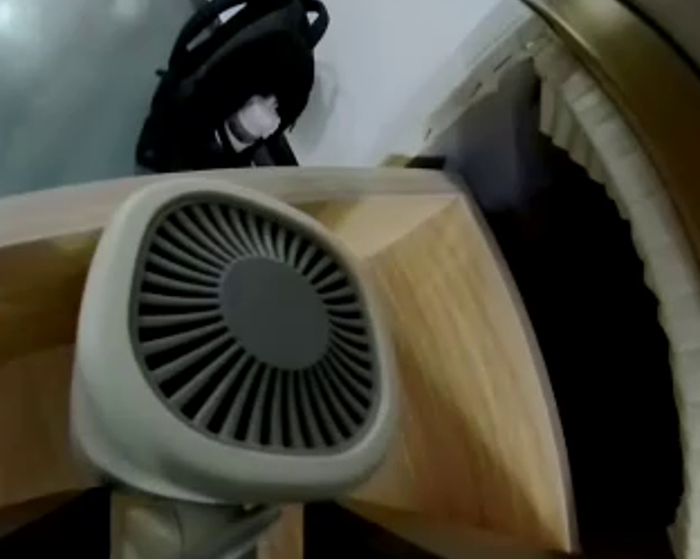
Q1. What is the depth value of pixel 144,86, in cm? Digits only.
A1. 115.1

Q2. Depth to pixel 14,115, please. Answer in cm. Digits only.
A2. 82.2

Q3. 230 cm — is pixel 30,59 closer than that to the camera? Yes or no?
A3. yes

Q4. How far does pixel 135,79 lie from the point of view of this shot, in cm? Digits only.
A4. 114.1

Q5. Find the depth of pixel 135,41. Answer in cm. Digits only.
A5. 120.9

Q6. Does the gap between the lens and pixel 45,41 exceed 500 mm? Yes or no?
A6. yes

